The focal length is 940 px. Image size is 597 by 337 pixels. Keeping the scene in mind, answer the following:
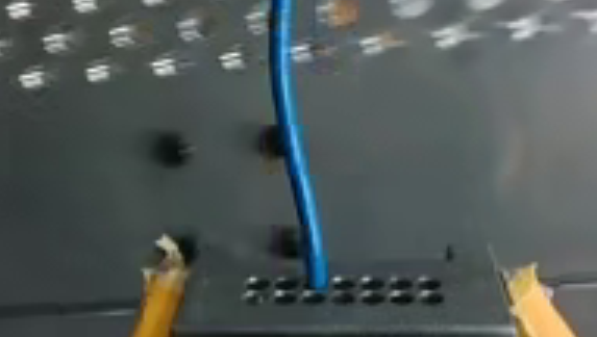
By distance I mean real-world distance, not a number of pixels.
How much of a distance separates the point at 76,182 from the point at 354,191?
0.082 m

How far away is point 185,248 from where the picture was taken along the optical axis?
27.4 centimetres

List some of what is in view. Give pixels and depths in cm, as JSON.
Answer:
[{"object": "dark perforated connector block", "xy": [342, 316], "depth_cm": 11.2}]

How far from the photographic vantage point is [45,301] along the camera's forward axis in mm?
285

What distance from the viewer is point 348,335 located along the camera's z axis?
110 mm

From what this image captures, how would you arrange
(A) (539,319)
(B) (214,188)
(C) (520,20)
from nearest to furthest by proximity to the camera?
(A) (539,319)
(C) (520,20)
(B) (214,188)

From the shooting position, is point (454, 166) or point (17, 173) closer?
point (454, 166)

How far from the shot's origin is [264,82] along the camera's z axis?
0.263m

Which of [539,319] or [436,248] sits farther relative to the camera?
[436,248]

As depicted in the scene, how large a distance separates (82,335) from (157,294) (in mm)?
166

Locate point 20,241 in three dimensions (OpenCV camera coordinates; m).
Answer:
(-0.083, 0.022, 0.283)

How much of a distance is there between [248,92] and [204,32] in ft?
0.067

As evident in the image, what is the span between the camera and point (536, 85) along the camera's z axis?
0.819 feet

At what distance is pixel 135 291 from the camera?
0.279 meters

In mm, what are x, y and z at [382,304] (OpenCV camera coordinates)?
(10, 17, 115)

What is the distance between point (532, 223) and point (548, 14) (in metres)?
0.056

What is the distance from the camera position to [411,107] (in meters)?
0.256

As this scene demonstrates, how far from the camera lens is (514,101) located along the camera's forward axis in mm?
251
